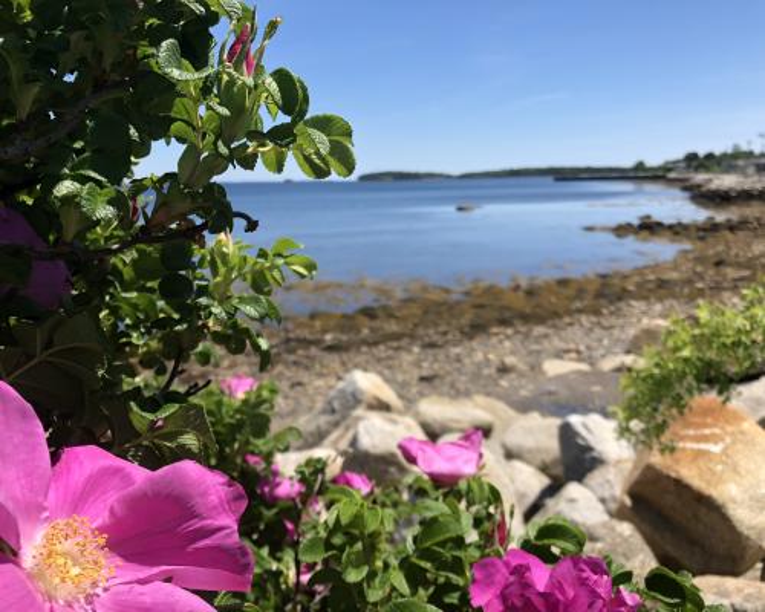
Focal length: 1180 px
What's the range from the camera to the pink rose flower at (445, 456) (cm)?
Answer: ~96.3 centimetres.
